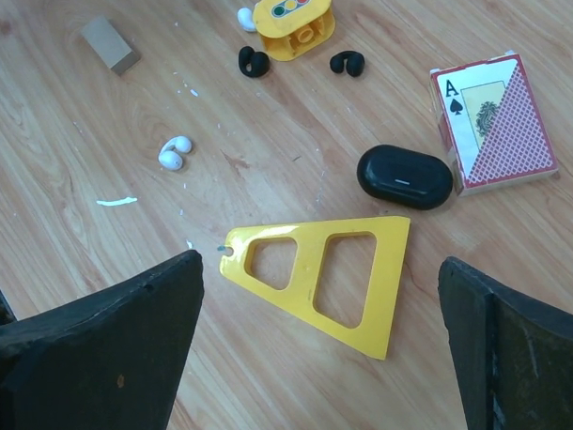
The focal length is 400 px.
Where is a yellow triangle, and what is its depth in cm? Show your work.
Pixel: (365, 336)
Endpoints: (223, 257), (397, 289)
Apparent size = √((397 - 223)² + (289 - 257)²) = 177 px
True size ≈ 12.2 cm
Depth = focal length × true size / apparent size = 400 × 12.2 / 177 = 27.6 cm
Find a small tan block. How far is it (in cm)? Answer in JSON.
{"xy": [119, 57], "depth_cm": 33.0}
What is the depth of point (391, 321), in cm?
26.2
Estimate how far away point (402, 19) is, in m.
0.327
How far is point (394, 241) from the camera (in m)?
0.274
